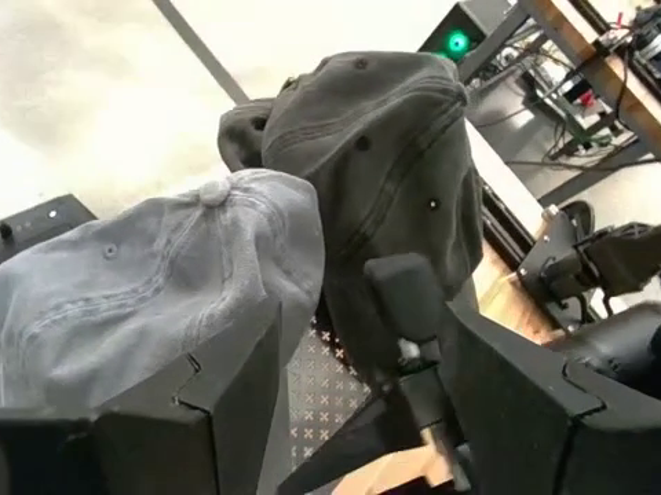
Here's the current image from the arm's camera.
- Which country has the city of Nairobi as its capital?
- Nairobi is the capital of Kenya.
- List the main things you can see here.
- caps, black gripper fingers, robotic equipment, cables, table frame
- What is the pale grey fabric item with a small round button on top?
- It is a light grey cap.
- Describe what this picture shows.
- Seen from between a gripper's dark fingers, a light grey cap and a darker cap sit in a workspace with other robotic equipment, cables and a table frame around them.
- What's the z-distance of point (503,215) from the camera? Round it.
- Close to 73 centimeters.
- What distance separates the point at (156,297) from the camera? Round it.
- I'd estimate 21 centimeters.
